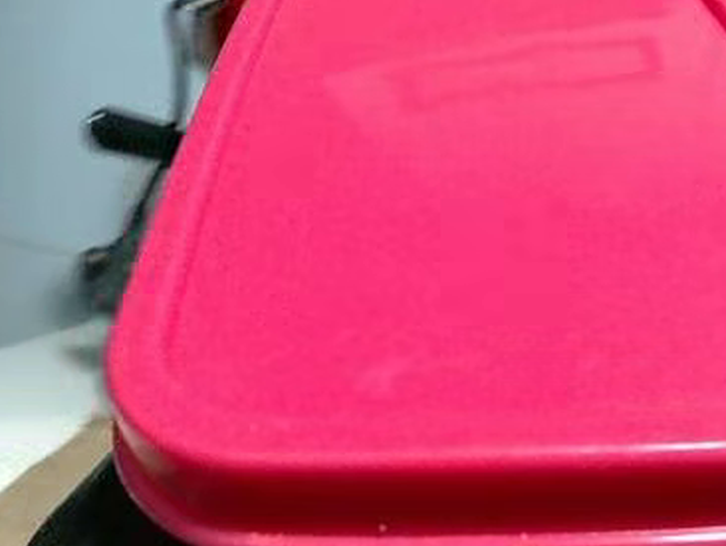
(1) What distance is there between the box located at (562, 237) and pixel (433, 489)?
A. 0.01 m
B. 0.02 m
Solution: B.
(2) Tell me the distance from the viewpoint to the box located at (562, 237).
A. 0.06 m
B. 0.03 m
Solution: A.
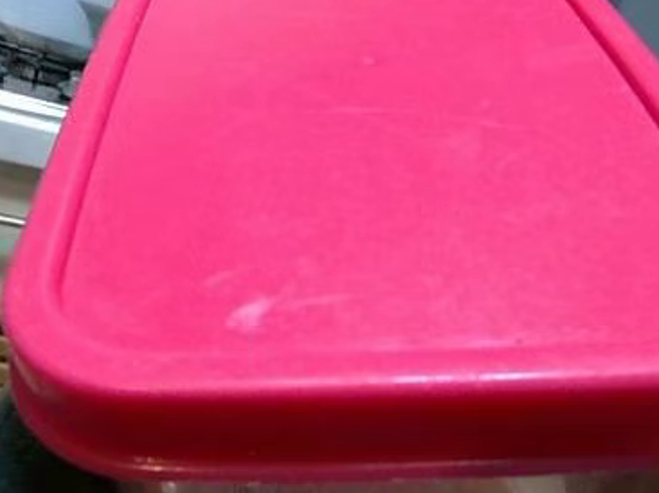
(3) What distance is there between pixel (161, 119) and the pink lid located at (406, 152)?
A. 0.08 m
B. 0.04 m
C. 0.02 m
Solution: C.
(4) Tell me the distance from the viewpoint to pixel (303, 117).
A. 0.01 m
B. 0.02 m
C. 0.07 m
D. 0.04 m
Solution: C.
